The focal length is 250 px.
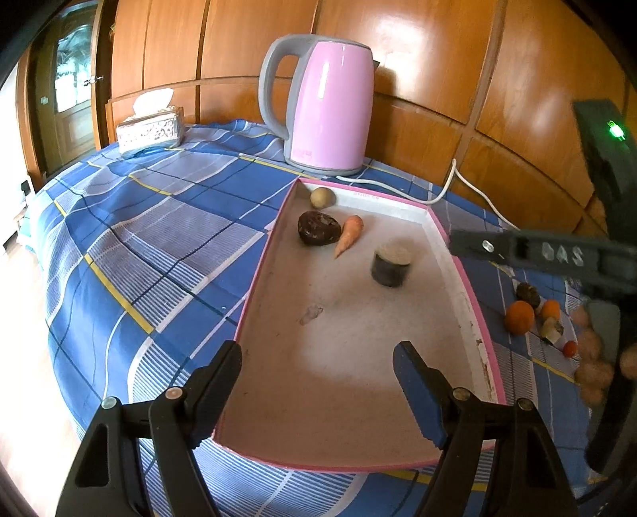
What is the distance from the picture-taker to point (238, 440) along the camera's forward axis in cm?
11.3

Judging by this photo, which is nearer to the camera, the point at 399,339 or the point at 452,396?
the point at 452,396

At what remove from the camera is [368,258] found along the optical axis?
0.802ft

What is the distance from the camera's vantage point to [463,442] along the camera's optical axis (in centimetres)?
4.7

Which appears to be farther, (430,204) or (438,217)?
(430,204)

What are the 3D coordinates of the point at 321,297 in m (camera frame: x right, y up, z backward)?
(0.004, -0.017, -0.200)

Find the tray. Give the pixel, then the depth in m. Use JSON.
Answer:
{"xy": [473, 303], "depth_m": 0.185}

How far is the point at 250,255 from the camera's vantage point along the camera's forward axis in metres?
0.23

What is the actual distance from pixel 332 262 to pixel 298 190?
4.79 inches

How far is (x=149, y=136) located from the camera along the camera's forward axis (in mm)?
405

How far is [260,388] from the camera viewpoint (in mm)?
140

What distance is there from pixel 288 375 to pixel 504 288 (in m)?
0.31

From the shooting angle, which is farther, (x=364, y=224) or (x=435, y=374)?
(x=364, y=224)

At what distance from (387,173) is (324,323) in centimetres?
36.7

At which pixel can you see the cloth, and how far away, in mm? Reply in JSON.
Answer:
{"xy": [159, 247], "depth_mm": 215}

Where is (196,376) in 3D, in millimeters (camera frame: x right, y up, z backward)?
(-44, -37, -77)

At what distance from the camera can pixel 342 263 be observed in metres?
0.23

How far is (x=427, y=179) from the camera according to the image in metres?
0.48

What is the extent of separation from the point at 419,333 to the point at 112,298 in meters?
0.27
